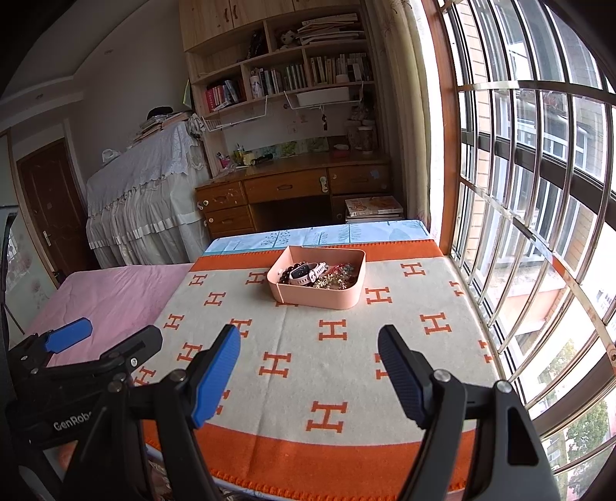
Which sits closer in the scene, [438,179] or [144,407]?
[144,407]

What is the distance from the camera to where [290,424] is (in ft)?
0.824

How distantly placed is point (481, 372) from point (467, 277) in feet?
2.408

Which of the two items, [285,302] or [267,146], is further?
[267,146]

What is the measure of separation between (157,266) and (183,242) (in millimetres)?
558

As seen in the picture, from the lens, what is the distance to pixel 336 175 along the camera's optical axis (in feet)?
3.834

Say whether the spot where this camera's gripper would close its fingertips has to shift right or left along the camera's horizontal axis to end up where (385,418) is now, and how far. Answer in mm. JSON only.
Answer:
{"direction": "right", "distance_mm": 93}

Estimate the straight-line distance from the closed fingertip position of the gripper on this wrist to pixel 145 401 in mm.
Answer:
94

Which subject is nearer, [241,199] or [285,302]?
[285,302]

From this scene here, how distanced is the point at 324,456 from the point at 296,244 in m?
0.507

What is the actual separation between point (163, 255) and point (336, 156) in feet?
4.609

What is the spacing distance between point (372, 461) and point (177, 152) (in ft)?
5.652

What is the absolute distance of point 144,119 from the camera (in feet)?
4.333

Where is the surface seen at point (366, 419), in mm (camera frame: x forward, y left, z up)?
(241, -71, -191)

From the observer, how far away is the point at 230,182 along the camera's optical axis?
49.66 inches

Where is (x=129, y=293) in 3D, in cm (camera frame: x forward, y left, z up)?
(79.3, 77.1, -12.2)

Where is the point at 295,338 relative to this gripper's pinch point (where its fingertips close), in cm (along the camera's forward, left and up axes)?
(24.1, 2.3, -8.2)

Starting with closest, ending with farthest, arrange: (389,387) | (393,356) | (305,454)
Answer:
(393,356) → (305,454) → (389,387)

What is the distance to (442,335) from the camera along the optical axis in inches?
12.40

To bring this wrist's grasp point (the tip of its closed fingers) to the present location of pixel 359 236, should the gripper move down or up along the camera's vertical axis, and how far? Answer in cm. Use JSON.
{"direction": "up", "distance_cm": 11.4}

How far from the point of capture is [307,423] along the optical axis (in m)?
0.250

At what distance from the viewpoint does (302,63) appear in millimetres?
1096

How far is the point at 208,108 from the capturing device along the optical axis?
129.8 cm

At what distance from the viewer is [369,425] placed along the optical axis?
233 mm

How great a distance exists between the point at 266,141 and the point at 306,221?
2.281 ft

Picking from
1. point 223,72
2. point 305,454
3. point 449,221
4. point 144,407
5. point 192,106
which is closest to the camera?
point 144,407

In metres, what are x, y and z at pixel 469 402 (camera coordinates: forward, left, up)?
(0.061, -0.059, -0.051)
